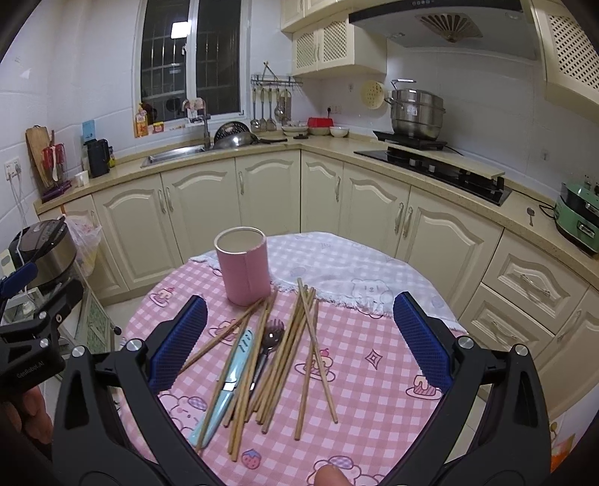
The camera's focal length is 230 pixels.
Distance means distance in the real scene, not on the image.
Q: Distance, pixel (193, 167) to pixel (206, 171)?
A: 0.080 meters.
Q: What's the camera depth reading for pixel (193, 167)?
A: 1.110 meters.
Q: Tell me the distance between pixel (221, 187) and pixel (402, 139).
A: 0.984 meters.
